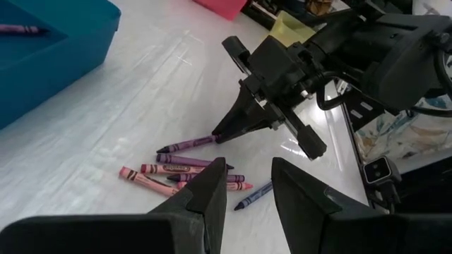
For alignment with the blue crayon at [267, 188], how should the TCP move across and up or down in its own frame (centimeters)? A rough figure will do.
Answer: 4 right, 11 down
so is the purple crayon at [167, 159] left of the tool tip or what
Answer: yep
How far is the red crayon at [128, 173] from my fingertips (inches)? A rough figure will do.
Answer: 6
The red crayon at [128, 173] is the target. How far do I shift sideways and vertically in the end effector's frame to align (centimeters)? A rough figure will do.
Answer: 10 left, 5 down
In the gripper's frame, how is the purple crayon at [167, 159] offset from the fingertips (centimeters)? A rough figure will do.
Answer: 7 left, 5 down, 12 forward
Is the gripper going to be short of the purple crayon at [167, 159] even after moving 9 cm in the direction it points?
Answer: yep
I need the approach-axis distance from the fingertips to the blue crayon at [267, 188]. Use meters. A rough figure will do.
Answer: 0.15
